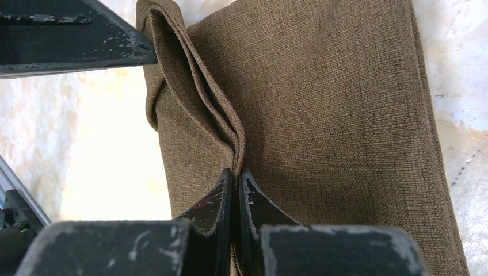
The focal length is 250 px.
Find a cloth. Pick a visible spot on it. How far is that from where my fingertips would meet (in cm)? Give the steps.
Where the fingertips would meet: at (237, 174), depth ≈ 14.9 cm
Cloth: at (289, 96), depth ≈ 13.6 cm
Forward = object depth - fingertip depth = 13.6 - 14.9 = -1.3 cm
Right of the fingertips ≈ 2.9 cm
Down from the fingertips ≈ -4.4 cm
Distance = sqrt(forward^2 + right^2 + down^2) = sqrt((-1.3)^2 + 2.9^2 + (-4.4)^2) = 5.4 cm
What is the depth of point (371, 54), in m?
0.113
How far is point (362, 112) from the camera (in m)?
0.116
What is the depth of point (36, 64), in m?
0.116
